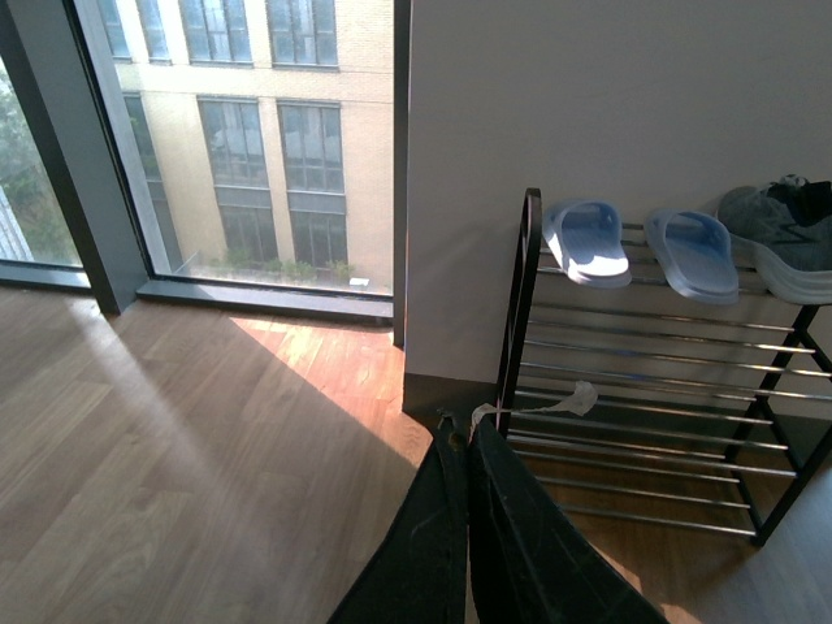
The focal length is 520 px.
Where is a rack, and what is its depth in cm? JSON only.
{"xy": [752, 438], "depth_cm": 103.0}
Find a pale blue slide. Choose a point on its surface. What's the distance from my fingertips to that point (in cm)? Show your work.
Where the fingertips would meet: at (461, 428), depth ≈ 10.2 cm
Pale blue slide: at (689, 243), depth ≈ 69.1 cm
Ahead = object depth - fingertip depth = 69.1 - 10.2 = 58.9 cm
Right of the fingertips ≈ 35.8 cm
Down from the fingertips ≈ -12.3 cm
Total distance = √(ahead² + right² + down²) = √(58.9² + 35.8² + (-12.3)²) = 70.0 cm
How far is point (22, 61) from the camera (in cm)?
112.9
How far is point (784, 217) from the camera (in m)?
0.64
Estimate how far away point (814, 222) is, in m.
0.62
